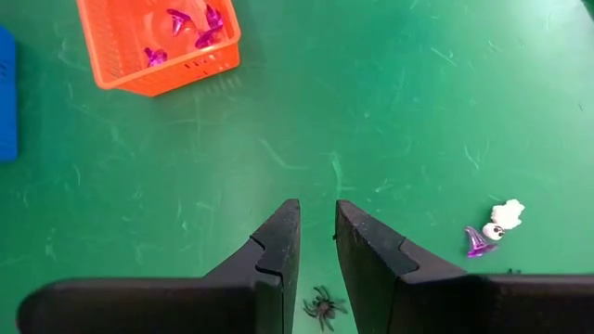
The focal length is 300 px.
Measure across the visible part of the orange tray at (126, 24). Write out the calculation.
Physical span ≈ 11.1 cm
Opposite edges: (88, 48), (238, 48)
Apparent span = 238 − 88 = 150 px
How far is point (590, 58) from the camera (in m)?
0.25
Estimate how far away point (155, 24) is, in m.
0.29
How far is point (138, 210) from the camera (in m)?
0.26
